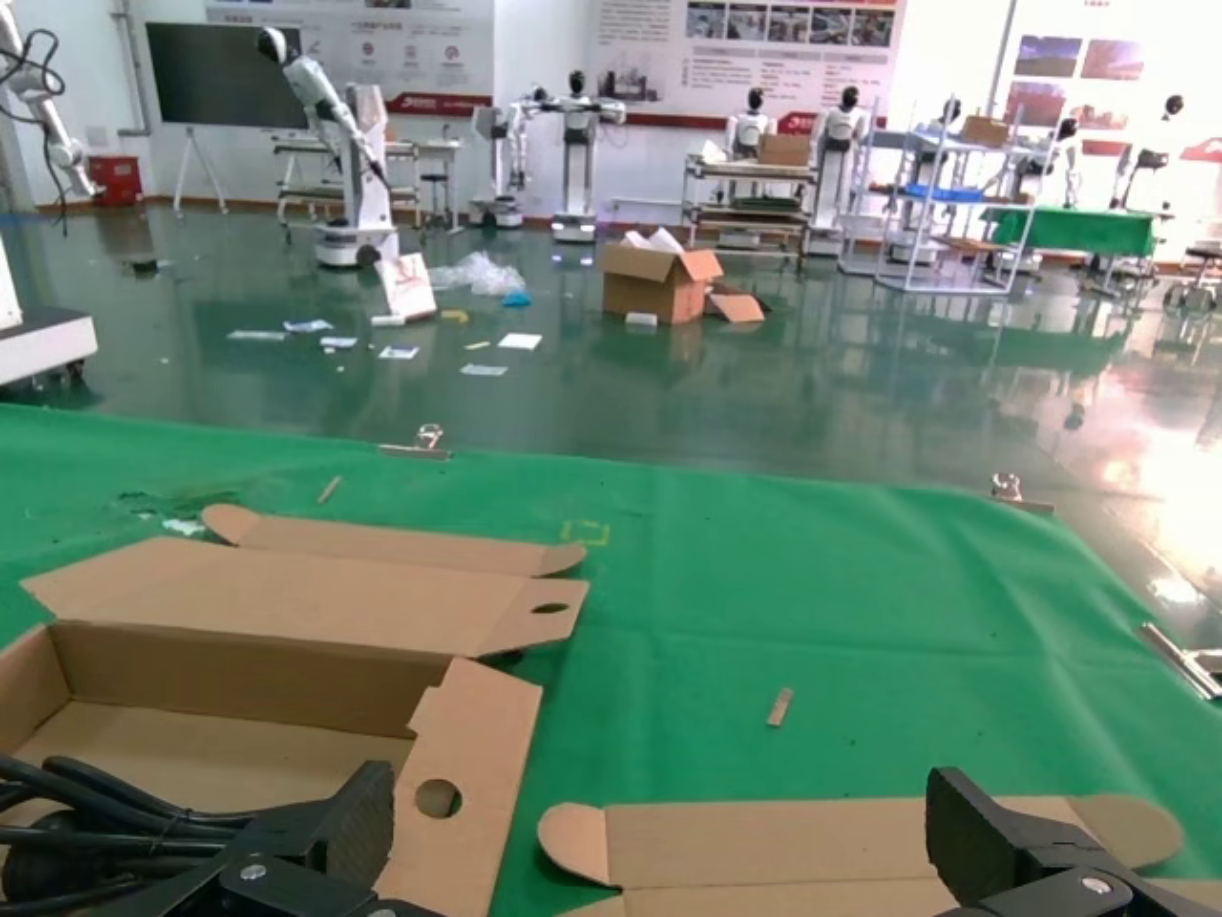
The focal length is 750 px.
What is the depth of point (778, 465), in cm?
259.6
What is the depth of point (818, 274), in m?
5.251
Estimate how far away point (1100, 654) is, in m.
0.510
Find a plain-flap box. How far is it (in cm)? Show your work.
Position in the image: (663, 285)
Endpoints: (605, 280), (706, 287)
Apparent size = sqrt((706 - 605)**2 + (287 - 280)**2) = 101 px
Real size ~ 55.9 cm
Distance = focal length * real size / apparent size = 750 * 55.9 / 101 = 415.1 cm
